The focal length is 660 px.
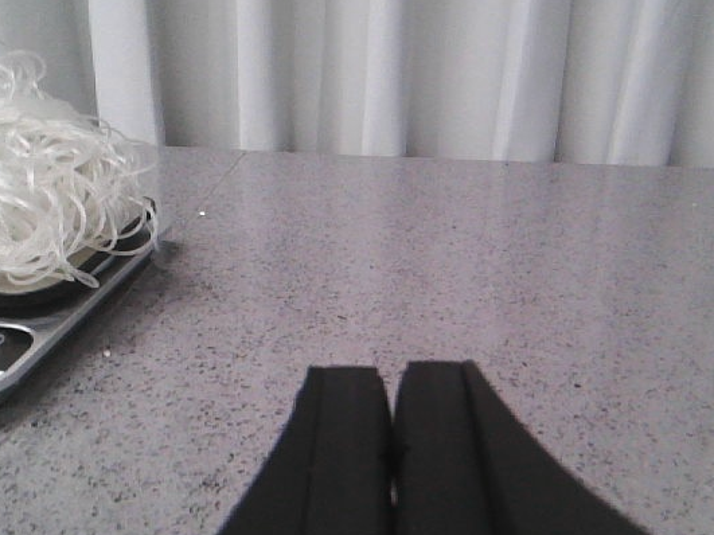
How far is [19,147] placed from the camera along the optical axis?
323 millimetres

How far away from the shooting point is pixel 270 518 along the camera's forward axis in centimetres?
7.3

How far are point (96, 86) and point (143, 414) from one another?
0.54 metres

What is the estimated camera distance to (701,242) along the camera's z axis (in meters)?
0.48

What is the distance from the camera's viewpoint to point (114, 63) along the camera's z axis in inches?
26.53

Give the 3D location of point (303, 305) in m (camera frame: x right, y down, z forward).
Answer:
(-0.030, 0.022, 0.377)

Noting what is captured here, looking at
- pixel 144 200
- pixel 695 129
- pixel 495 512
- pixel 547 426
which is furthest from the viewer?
pixel 695 129

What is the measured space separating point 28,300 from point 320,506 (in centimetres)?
27.4

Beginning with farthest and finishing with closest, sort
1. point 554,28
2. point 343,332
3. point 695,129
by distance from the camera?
point 695,129 → point 554,28 → point 343,332

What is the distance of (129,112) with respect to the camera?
0.69 metres

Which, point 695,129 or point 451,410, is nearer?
point 451,410

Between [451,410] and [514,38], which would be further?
[514,38]

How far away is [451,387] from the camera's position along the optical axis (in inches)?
3.99

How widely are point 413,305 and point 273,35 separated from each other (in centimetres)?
39.6

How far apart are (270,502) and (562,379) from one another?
0.26 meters

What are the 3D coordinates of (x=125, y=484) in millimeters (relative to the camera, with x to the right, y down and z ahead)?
(-83, 78, 247)

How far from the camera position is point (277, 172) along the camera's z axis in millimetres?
624

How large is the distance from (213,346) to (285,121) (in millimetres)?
423

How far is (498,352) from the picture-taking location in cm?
33.6

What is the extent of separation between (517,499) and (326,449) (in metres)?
0.03

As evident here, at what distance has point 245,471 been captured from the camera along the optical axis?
25.4 cm

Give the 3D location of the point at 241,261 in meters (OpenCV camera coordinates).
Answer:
(-0.075, -0.004, 0.432)

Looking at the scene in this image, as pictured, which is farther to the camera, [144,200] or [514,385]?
[144,200]
